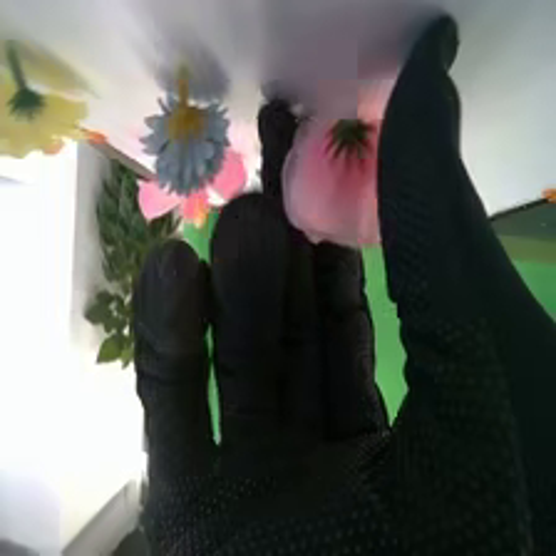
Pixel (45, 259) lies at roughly 2.35 m from the camera.
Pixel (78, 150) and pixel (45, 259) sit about 0.59 m from each other.
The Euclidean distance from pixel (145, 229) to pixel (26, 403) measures 1.25 m.
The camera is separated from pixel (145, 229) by 2.64 m.
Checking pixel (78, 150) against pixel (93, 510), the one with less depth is pixel (78, 150).
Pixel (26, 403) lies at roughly 2.35 m from the camera.
